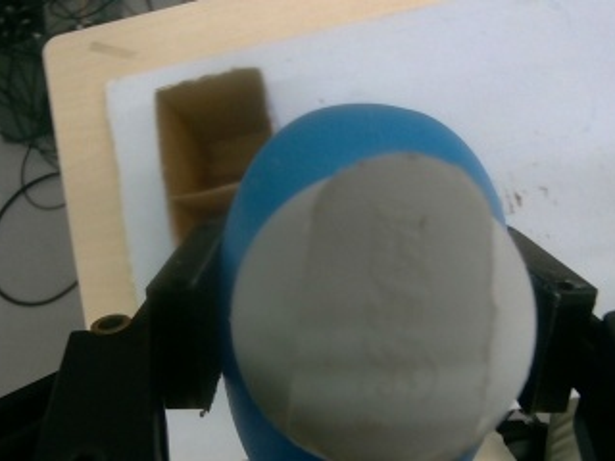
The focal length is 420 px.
From the camera, how far is the blue bottle at (373,308)?
A: 10 cm B: 4 cm C: 15 cm D: 6 cm
D: 6 cm

What depth would a depth sensor at the camera report for the point at (229,125)?
A: 48 cm B: 25 cm C: 95 cm D: 186 cm
A: 48 cm

The point at (229,125) is how far from the blue bottle at (373,308)?
A: 45 cm B: 136 cm C: 235 cm D: 79 cm
A: 45 cm

What's the z-distance of the point at (416,333) from the camera?
A: 4 cm B: 2 cm C: 6 cm
C: 6 cm

Hey, which is nearer the camera, the point at (341,27) or the point at (200,358)?
A: the point at (200,358) B: the point at (341,27)
A: the point at (200,358)

How far is the point at (50,348) from me, looking through this camera?
A: 28 cm B: 47 cm C: 127 cm D: 77 cm
C: 127 cm

the depth at the point at (189,77)?
A: 26 cm B: 116 cm C: 55 cm D: 12 cm
C: 55 cm

